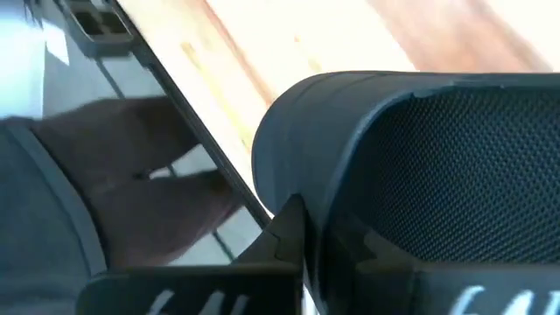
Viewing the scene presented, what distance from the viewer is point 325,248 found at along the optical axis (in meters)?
0.08

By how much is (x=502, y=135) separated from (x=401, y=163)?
49 millimetres

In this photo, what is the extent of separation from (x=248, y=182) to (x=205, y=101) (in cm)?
9.1

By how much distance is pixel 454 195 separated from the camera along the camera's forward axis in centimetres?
14.8

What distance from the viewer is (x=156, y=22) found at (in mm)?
286

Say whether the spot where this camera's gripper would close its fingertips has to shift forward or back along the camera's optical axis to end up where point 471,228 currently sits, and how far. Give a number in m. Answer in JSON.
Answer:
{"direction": "forward", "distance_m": 0.038}

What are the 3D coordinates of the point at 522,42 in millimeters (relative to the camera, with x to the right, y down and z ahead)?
(116, -57, 138)

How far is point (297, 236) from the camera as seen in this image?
0.07 m

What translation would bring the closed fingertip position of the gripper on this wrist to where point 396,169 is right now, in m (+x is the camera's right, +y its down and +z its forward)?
(0.051, -0.012, 0.048)

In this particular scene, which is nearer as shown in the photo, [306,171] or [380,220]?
[306,171]

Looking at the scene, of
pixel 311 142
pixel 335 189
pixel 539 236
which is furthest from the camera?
pixel 539 236

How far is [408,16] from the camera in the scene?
16.1 centimetres

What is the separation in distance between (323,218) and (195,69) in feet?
0.78

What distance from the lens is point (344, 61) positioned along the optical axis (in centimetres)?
19.1

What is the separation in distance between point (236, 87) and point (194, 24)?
2.77 inches

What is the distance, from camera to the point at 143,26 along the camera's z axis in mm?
300

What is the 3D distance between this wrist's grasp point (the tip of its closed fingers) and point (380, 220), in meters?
0.07

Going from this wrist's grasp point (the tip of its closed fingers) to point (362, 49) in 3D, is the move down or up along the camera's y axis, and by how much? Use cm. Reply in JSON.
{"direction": "up", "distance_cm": 8.8}

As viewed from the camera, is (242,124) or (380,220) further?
(242,124)

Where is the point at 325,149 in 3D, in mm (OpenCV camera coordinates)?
(13, -3, 92)

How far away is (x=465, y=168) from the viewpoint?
5.71 inches

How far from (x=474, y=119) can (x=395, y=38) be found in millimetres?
65

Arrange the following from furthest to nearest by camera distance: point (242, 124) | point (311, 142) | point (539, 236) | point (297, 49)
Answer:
point (242, 124) → point (297, 49) → point (539, 236) → point (311, 142)

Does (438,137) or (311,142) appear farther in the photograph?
(438,137)

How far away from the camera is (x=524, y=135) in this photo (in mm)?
135

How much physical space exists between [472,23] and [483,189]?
86 mm

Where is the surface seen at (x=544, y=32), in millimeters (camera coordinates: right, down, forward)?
(122, -59, 132)
